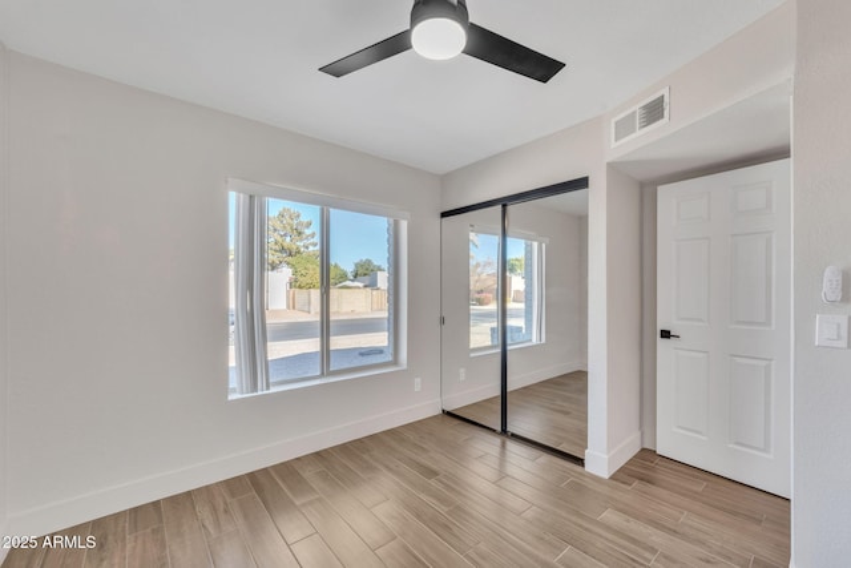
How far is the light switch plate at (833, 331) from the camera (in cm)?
135.2
